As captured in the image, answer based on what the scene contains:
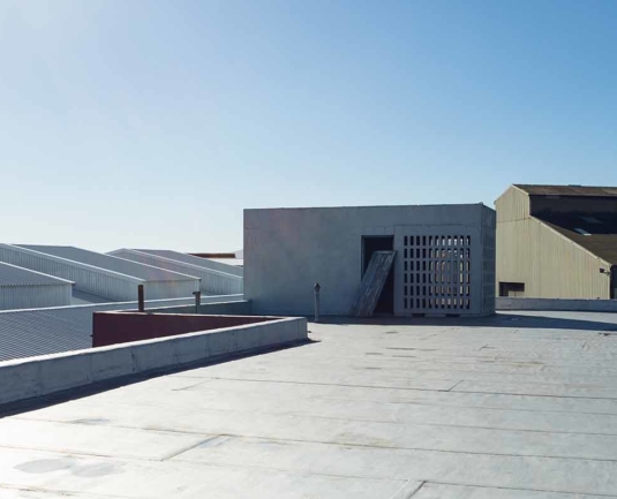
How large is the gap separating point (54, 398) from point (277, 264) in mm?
17926

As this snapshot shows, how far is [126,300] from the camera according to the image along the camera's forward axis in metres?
46.6

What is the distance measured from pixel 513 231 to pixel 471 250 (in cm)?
2896

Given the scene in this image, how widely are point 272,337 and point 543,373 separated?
6.27 m

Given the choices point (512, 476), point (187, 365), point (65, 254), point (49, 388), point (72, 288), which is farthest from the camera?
point (65, 254)

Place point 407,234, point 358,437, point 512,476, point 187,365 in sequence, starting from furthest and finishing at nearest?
point 407,234, point 187,365, point 358,437, point 512,476

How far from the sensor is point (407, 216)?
87.6 ft

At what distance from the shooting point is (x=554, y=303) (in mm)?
32525

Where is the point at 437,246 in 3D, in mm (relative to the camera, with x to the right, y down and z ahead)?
(4204, -108, 26297)

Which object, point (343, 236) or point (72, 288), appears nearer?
point (343, 236)

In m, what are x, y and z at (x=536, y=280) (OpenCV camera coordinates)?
(13.97, 1.91, 49.40)

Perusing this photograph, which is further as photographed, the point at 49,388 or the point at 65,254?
the point at 65,254

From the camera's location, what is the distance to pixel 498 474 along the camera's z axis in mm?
6715

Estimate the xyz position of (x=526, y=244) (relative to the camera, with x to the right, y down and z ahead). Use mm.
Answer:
(13881, -285, 51494)

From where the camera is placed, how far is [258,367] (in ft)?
44.8

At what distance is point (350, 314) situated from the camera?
88.6 ft

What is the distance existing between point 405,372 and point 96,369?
4.88 m

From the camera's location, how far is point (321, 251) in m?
27.4

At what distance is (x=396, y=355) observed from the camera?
15659 mm

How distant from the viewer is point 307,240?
2761 centimetres

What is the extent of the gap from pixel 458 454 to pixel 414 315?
1929cm

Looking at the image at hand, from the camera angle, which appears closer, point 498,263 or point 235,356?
point 235,356

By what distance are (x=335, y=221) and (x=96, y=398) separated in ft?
57.9
